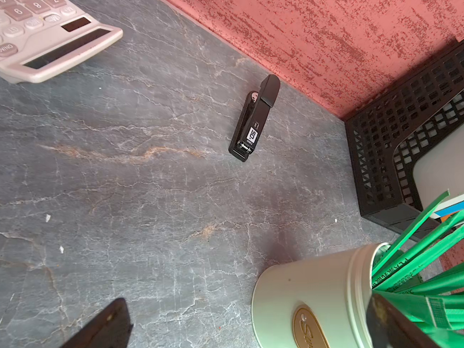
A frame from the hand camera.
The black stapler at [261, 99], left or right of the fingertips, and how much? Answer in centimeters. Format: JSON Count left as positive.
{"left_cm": -2.2}
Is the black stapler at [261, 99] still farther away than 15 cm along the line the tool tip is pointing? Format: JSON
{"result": true}
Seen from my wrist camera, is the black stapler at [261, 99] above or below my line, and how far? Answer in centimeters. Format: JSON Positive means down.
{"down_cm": -1.4}
